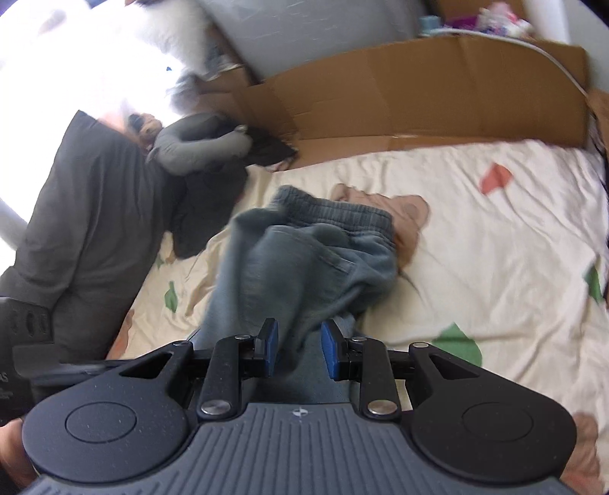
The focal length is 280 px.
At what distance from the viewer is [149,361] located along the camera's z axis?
0.073 meters

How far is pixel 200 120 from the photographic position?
0.773 metres

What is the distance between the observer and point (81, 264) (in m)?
0.594

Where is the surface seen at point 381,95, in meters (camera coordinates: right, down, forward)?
(0.176, -0.353, 0.527)

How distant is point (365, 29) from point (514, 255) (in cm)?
51.8

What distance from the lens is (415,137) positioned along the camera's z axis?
0.556 meters

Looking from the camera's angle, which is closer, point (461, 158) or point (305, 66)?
point (461, 158)

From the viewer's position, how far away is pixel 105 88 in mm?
599

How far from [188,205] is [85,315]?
42.2 cm

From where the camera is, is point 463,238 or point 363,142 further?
point 363,142

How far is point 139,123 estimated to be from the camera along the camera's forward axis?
0.711 metres

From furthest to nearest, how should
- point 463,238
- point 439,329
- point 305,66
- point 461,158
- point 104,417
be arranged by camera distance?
point 305,66 → point 461,158 → point 463,238 → point 439,329 → point 104,417

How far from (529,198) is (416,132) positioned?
31.3 cm

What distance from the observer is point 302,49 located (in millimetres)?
539

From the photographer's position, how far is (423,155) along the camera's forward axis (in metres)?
0.490

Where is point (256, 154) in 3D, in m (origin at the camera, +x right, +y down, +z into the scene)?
(-0.125, -0.284, 0.737)

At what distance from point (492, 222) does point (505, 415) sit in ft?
1.286

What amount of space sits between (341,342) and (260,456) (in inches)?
2.66

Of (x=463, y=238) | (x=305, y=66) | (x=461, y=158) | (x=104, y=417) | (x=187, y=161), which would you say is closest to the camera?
(x=104, y=417)

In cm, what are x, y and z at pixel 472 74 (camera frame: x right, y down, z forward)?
(30.5, -32.6, 35.4)

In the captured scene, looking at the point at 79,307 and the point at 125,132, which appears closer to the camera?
the point at 79,307

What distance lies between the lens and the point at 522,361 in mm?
230

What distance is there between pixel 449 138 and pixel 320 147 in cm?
34.4
